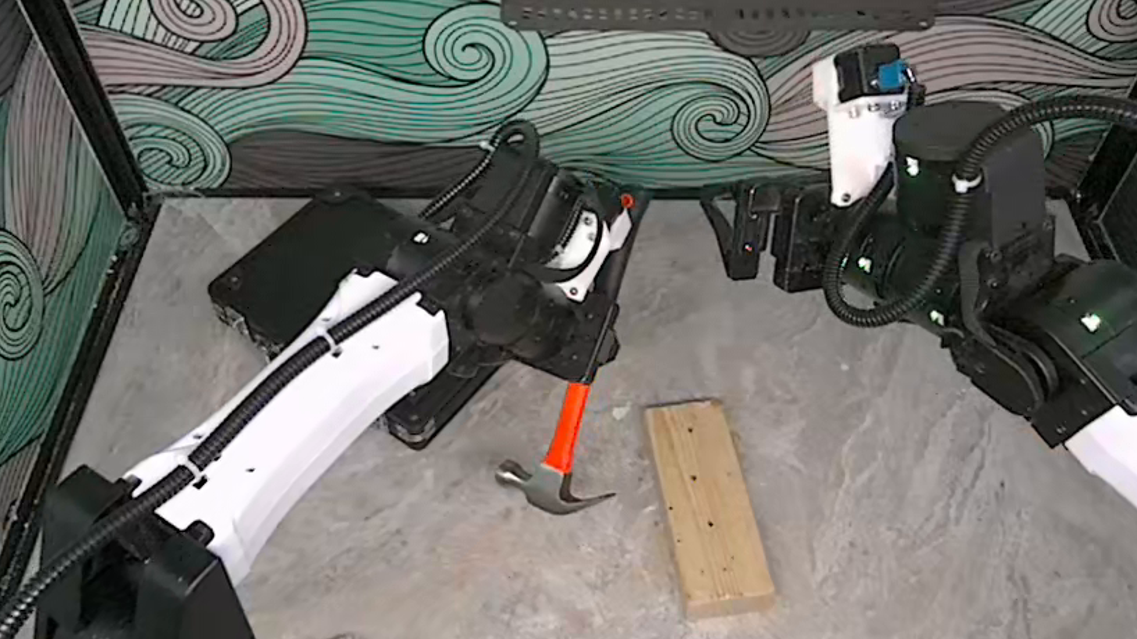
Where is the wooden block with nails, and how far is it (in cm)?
(722, 560), 89.1 cm
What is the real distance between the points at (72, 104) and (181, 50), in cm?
14.4
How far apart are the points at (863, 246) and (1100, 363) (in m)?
0.148
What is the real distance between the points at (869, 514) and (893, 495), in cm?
3.5
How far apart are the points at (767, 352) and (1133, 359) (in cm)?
63.2
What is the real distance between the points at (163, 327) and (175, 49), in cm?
30.8
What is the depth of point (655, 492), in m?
0.952
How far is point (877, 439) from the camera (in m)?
1.017
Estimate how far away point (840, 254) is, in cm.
57.5
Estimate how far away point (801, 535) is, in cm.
94.7
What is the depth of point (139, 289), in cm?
114.1
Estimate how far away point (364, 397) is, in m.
0.538
